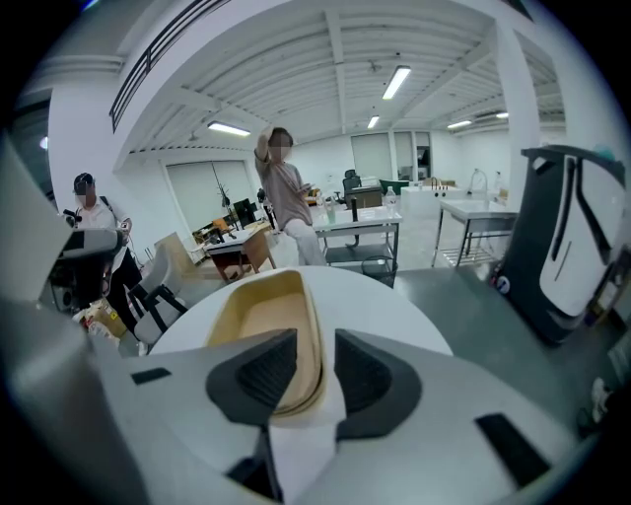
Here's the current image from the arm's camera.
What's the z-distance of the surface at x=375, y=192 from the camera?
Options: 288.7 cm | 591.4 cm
288.7 cm
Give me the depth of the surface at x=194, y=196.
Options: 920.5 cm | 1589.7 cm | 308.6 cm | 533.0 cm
308.6 cm
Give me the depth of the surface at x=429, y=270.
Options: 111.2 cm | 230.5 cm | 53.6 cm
111.2 cm
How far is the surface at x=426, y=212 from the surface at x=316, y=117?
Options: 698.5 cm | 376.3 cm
376.3 cm
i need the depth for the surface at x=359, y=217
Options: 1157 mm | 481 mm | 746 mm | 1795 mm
1157 mm
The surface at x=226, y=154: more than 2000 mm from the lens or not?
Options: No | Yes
Yes
